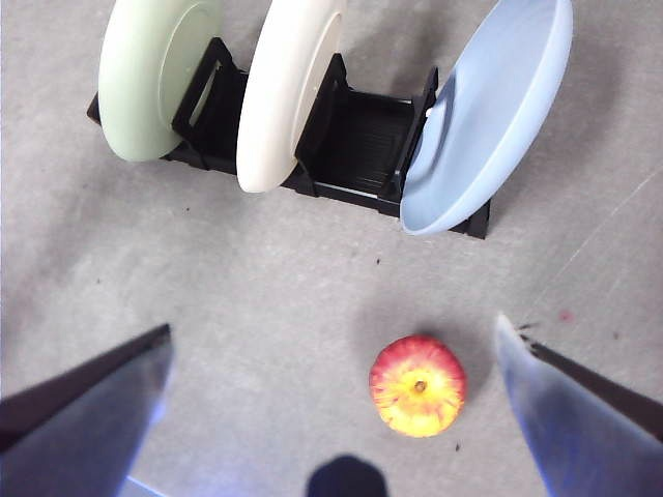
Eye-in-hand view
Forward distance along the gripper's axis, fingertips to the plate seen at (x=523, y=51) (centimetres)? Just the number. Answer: 21.3
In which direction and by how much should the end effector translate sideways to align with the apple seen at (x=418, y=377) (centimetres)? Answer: right: 5.5
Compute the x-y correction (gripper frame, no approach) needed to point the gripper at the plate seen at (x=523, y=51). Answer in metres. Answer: right: 0.119; up: 0.081
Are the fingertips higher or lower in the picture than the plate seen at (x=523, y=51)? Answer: lower
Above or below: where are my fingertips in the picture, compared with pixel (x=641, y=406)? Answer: above
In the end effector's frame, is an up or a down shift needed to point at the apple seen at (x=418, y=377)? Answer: down
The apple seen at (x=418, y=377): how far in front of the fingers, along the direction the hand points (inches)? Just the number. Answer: 6.2
